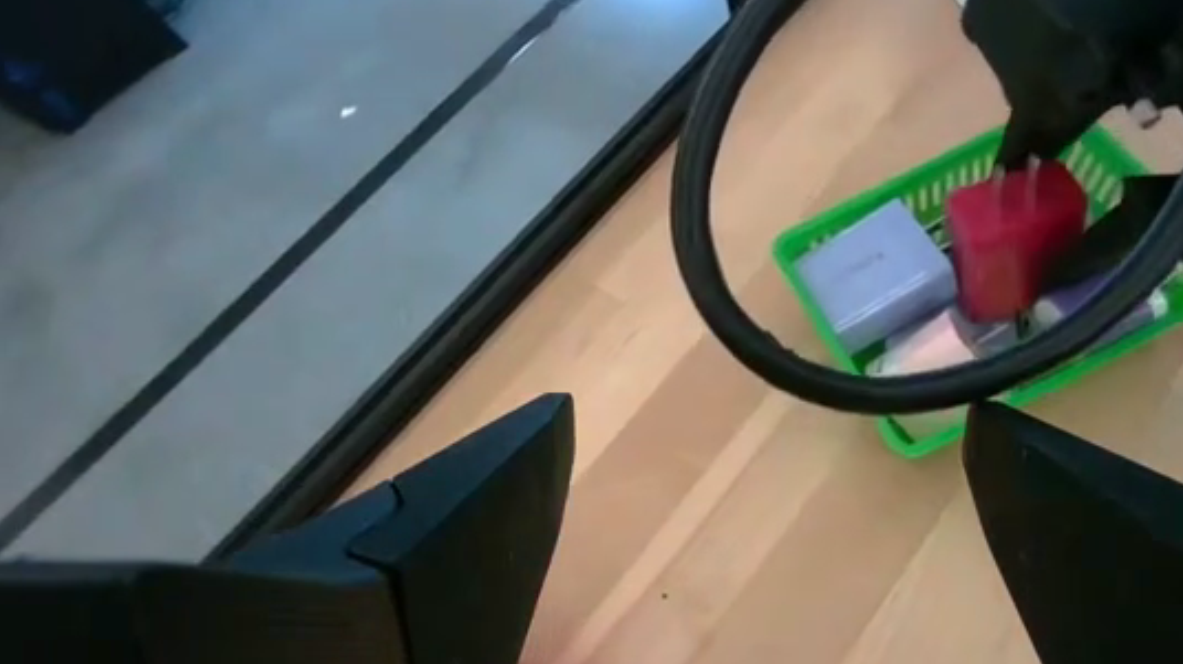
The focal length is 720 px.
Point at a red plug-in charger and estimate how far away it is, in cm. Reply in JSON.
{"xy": [1014, 217], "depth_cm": 26.0}
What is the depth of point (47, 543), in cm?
145.0
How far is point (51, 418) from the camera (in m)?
1.62
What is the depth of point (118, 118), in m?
2.15
